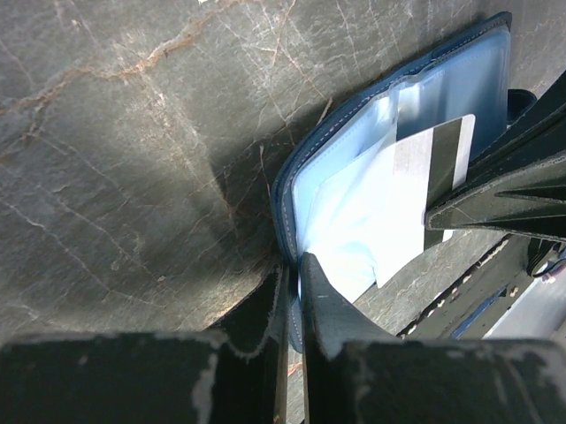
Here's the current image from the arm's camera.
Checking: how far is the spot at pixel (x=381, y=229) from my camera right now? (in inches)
Looks like 6.8 inches.
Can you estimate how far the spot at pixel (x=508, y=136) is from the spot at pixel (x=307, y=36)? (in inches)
Around 4.1 inches, point to point.
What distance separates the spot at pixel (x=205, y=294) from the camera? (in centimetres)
Looks like 13.6 centimetres.
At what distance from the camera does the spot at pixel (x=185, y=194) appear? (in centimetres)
The camera is 11.6 centimetres from the spot at pixel (x=185, y=194).
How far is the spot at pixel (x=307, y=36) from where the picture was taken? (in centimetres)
That's 12.0 centimetres.
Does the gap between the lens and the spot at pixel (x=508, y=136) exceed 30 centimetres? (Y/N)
N
